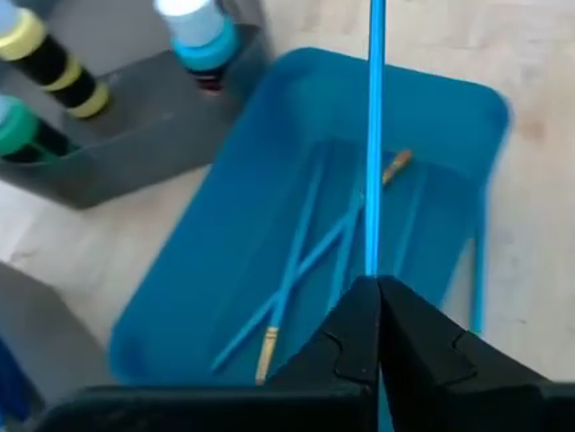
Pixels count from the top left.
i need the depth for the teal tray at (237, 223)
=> 9.8 in
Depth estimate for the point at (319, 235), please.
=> 10.1 in
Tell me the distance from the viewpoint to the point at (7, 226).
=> 13.0 in
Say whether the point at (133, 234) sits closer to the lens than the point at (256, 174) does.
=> no
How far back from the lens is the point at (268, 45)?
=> 9.5 in
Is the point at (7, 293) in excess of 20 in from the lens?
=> no
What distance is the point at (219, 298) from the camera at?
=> 10.0 in
